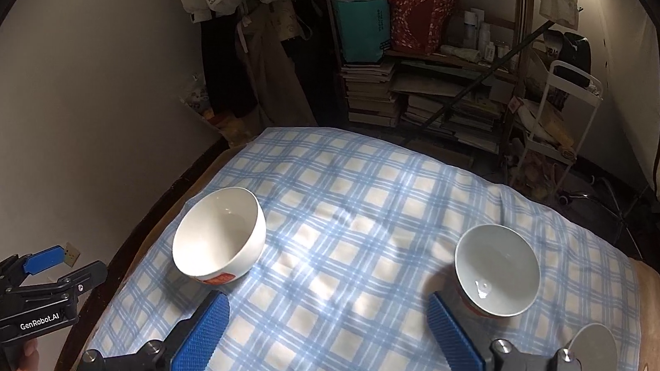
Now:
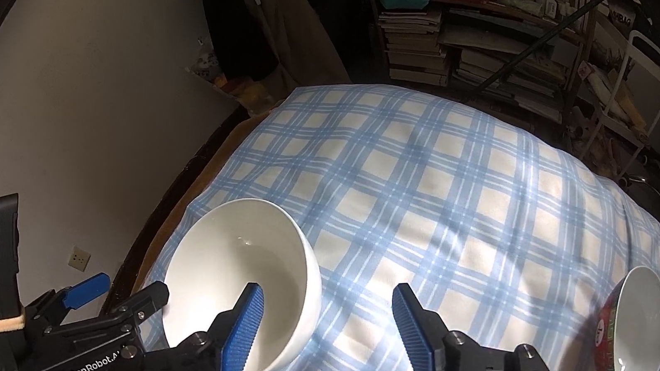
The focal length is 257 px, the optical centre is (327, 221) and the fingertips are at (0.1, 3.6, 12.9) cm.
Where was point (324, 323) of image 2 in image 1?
[266, 258]
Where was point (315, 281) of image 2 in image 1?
[261, 232]
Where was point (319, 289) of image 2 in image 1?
[263, 238]
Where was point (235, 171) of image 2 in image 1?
[221, 181]
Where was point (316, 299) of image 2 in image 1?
[260, 242]
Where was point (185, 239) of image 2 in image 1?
[186, 216]
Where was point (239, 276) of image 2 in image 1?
[220, 235]
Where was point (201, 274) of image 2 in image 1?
[197, 233]
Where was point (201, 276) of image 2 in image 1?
[197, 234]
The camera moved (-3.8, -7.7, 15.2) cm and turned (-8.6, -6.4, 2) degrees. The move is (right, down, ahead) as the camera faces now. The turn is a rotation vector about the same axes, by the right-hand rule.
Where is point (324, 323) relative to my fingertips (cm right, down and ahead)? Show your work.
Same point in image 1: (266, 258)
Lens distortion: small
Corrected for the turn = (266, 258) rotated by (8.6, 6.4, -2) degrees = (297, 220)
Disparity in y = 220 − 323 = -103 px
Pixels from centre = 220 − 221 = -1 px
Depth = (focal length × move down − pixels from centre × move ahead) / disparity = (257 × (-7.7) − (-1) × 15.2) / (-103) = (-1978.9 − (-15.2)) / (-103) = -1963.7 / (-103) = 19.1 cm
Right of the camera ≈ -0.2 cm
Down from the camera ≈ 8.0 cm
From the fingertips = (right, down, depth) − fingertips = (-0.2, 8.0, 19.1) − (0.1, 3.6, 12.9) = (-0.3, 4.4, 6.2) cm
Would the fingertips close on that exact spot? no
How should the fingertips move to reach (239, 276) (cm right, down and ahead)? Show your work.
Same point in image 1: (220, 235)
Lens distortion: small
Corrected for the turn = (220, 235) rotated by (8.6, 6.4, -2) degrees = (252, 200)
Disparity in y = 200 − 276 = -76 px
Pixels from centre = 200 − 221 = -21 px
Depth = (focal length × move down − pixels from centre × move ahead) / disparity = (257 × (-7.7) − (-21) × 15.2) / (-76) = (-1978.9 − (-319.2)) / (-76) = -1659.7 / (-76) = 21.8 cm
Right of the camera ≈ -8.0 cm
Down from the camera ≈ 4.9 cm
From the fingertips = (right, down, depth) − fingertips = (-8.0, 4.9, 21.8) − (0.1, 3.6, 12.9) = (-8.1, 1.3, 8.9) cm
Would the fingertips close on that exact spot? no
